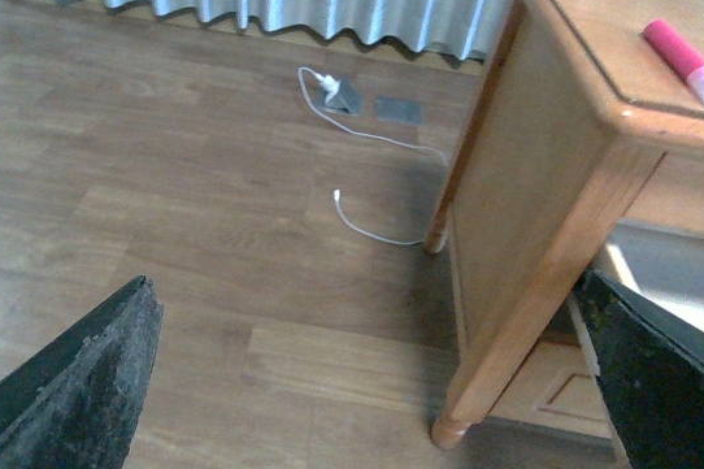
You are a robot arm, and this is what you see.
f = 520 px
What's the left-right separation from the fingertips to the marker in centimeters? -> Laterally, the marker lies away from the gripper tips by 25.6 centimeters right.
remaining end effector advance to the marker in centimeters? -> Only counting the approach direction, the marker is forward of the fingertip plane by 27.9 centimeters.
